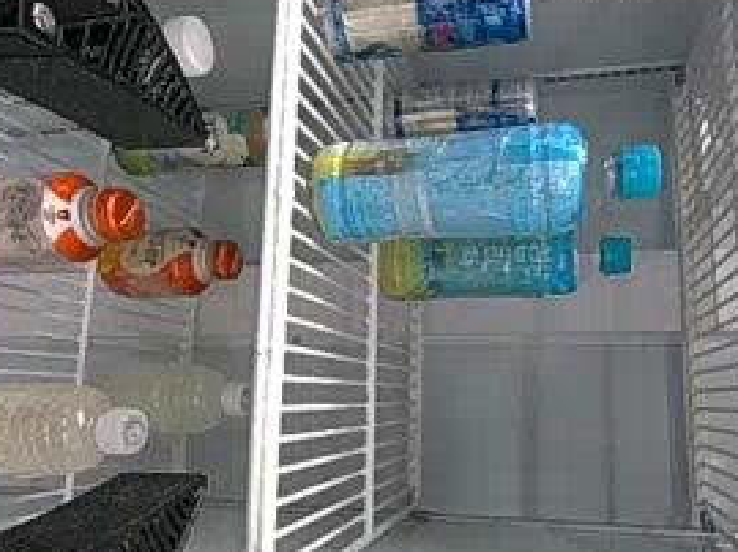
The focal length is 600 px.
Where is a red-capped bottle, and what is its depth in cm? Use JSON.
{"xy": [20, 219], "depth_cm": 40.5}
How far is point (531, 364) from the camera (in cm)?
62.3
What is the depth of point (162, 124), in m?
0.154
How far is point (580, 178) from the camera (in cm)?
33.3
